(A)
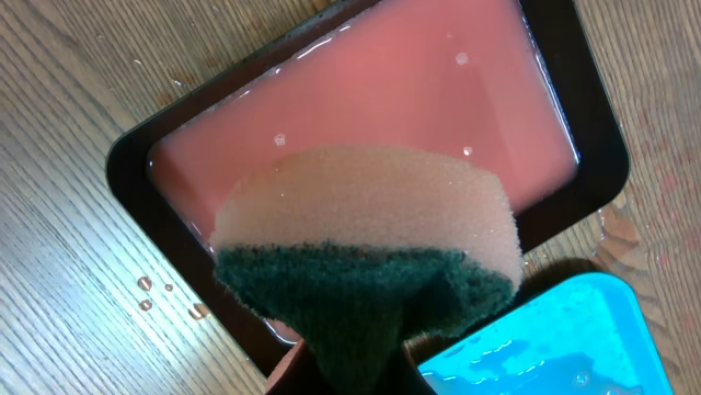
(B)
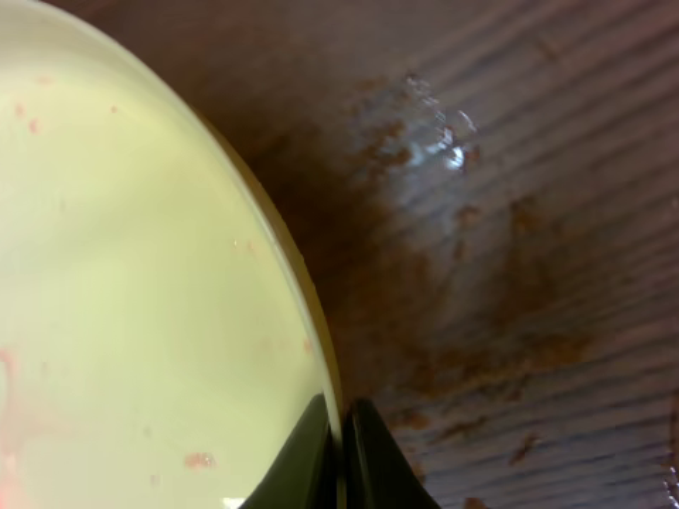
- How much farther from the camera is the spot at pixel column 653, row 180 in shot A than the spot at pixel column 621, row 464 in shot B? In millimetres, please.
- 110mm
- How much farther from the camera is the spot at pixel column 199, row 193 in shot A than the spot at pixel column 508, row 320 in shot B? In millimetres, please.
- 56mm
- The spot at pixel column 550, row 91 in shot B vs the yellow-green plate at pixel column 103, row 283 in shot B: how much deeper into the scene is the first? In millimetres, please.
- 34mm
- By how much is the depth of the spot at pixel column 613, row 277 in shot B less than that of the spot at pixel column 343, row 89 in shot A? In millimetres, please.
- 64mm
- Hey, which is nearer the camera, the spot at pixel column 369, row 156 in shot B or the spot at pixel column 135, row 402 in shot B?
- the spot at pixel column 135, row 402 in shot B
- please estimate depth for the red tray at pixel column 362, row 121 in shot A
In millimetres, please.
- 231mm
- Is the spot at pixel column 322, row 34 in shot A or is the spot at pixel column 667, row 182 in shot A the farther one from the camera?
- the spot at pixel column 667, row 182 in shot A
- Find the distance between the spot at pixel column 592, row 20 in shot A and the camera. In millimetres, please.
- 241mm
